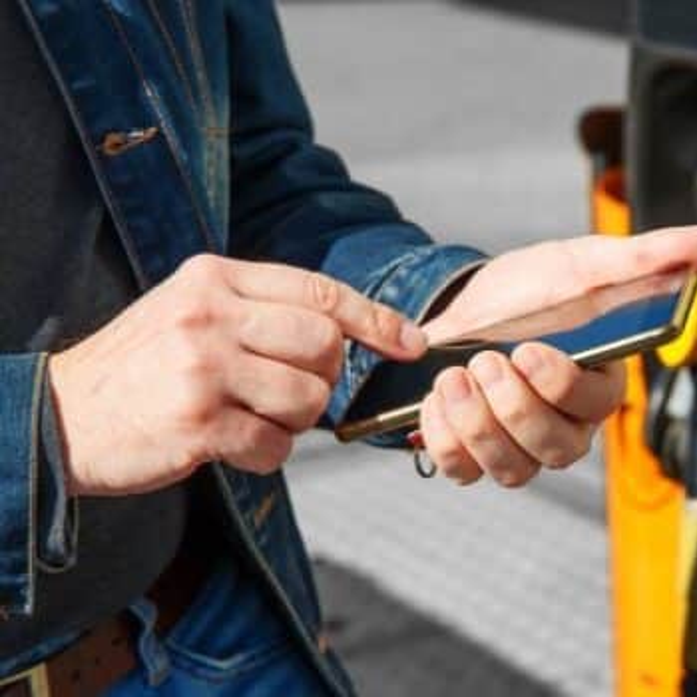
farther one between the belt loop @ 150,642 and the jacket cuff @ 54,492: belt loop
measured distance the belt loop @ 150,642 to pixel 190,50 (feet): 1
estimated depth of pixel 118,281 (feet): 5
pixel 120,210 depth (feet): 5
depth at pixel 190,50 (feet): 5
